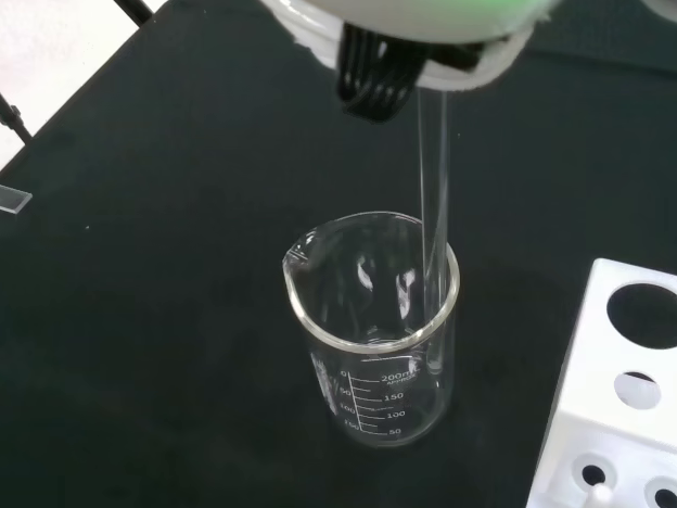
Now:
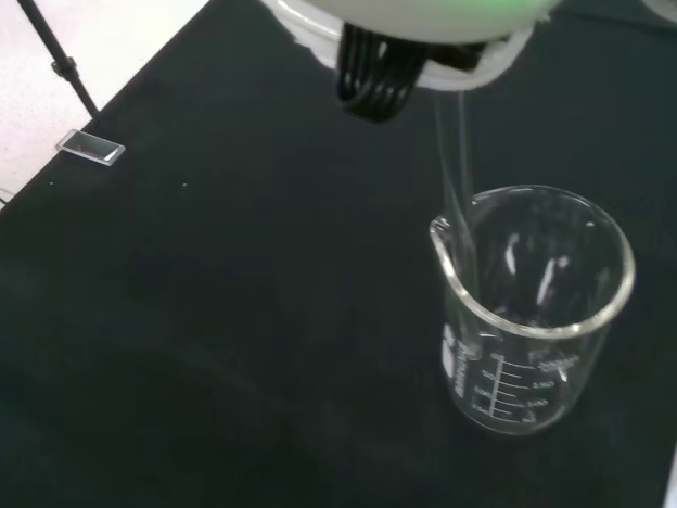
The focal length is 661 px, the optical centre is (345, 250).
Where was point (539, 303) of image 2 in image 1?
[403, 316]
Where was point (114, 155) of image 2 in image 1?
[21, 203]
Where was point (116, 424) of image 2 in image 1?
[12, 466]
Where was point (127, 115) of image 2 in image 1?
[35, 164]
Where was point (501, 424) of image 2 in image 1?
[372, 438]
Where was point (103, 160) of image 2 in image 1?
[10, 208]
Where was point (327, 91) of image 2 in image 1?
[228, 130]
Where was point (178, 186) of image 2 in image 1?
[81, 229]
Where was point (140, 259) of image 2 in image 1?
[41, 304]
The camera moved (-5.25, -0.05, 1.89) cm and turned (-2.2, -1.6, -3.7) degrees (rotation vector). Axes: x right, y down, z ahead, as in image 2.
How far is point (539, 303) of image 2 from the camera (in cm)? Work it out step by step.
Same point in image 1: (403, 316)
Lens distortion: small
Corrected for the turn = (403, 316) rotated by (2.2, 1.6, 3.7) degrees = (418, 295)
Shift in x = 418 - 539 = -121 px
Pixels from centre = 418 - 345 = 73 px
Depth = (focal length · move right - pixels from centre · move ahead) / shift = (661 · (-5.25) - 73 · 1.89) / (-121) = (-3470.25 - 137.97) / (-121) = -3608.22 / (-121) = 29.8 cm
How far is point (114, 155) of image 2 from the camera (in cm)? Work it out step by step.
Same point in image 1: (21, 203)
Lens distortion: small
Corrected for the turn = (21, 203) rotated by (2.2, 1.6, 3.7) degrees = (47, 158)
Shift in x = 47 - 114 = -67 px
Pixels from centre = 47 - 345 = -298 px
Depth = (focal length · move right - pixels from centre · move ahead) / shift = (661 · (-5.25) - (-298) · 1.89) / (-67) = (-3470.25 - (-563.22)) / (-67) = -2907.03 / (-67) = 43.4 cm
